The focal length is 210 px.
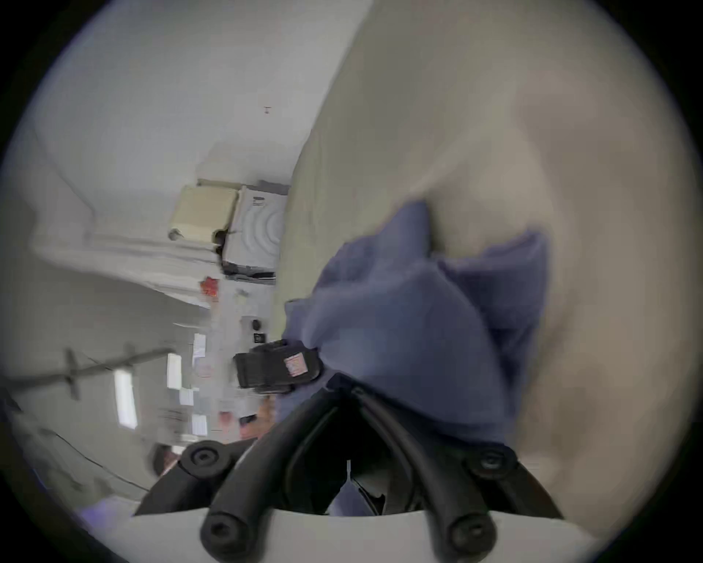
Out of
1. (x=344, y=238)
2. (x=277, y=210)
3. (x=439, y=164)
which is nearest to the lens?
(x=439, y=164)

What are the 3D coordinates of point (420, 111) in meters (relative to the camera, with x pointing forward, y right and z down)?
(0.135, 0.060, -0.149)

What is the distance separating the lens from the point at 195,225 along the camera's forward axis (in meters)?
1.114

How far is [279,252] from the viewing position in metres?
1.246

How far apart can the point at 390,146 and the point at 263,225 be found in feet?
4.041

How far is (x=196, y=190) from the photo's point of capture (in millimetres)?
1139

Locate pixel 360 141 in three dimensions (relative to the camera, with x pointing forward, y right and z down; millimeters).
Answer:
(266, 13, -210)

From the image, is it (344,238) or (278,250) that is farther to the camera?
(278,250)

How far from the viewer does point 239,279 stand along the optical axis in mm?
1121

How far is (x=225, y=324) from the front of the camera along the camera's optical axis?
103.4 centimetres

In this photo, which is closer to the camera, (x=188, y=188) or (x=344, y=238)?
(x=344, y=238)

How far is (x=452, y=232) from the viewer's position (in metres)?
0.111

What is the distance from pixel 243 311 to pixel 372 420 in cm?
121.2

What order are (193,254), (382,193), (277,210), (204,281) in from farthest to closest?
(193,254) → (277,210) → (204,281) → (382,193)

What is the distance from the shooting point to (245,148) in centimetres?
104.2

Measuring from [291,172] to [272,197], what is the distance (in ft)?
0.734

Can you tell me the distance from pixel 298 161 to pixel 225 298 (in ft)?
3.170

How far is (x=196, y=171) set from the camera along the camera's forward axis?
3.852 ft

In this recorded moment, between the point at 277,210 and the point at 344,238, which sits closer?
the point at 344,238

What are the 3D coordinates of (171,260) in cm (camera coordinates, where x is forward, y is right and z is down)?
(156.4, -179.5, -21.5)

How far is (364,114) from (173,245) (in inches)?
89.05

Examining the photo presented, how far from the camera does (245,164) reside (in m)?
1.183

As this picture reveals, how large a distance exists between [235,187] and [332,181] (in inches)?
53.12
